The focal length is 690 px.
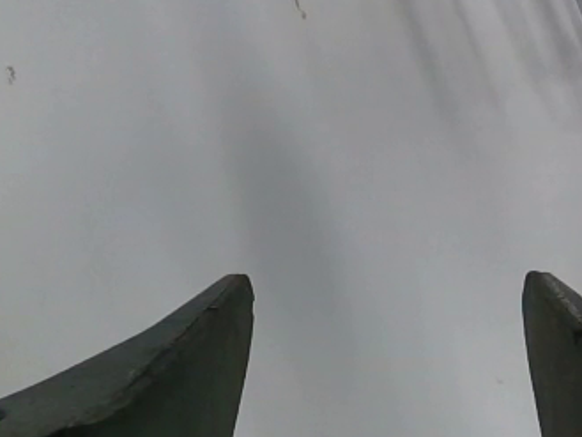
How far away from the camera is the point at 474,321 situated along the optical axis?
29.3 cm

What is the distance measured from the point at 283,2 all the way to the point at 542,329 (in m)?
0.21

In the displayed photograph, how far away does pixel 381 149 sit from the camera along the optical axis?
297 millimetres

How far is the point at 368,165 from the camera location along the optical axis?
0.30 meters

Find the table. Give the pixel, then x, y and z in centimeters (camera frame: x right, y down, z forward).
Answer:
(142, 45), at (-6.5, -7.8, 32.2)

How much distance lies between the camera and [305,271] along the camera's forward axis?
31.1 cm

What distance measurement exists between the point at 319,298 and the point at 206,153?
0.270 ft

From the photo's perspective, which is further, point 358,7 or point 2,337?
point 2,337

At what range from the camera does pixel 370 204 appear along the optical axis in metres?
0.30

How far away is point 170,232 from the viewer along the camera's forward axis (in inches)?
12.88

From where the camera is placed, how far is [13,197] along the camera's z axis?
13.66 inches

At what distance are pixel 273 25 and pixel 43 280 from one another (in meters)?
0.16

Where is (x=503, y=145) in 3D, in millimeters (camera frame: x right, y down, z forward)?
(90, -31, 283)

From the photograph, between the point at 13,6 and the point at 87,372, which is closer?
the point at 87,372

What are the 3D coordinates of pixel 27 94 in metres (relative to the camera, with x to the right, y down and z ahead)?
(-0.120, -0.058, 0.340)

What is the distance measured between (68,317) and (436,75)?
206 mm

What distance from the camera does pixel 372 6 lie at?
0.957 ft
